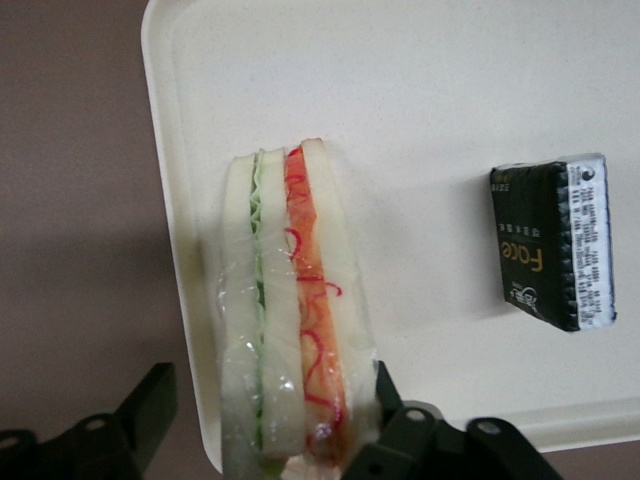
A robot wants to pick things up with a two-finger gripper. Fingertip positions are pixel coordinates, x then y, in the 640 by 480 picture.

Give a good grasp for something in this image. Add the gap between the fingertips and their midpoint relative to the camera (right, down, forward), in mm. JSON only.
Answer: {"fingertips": [[532, 325], [567, 146]], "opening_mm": 88, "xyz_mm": [111, -3, 188]}

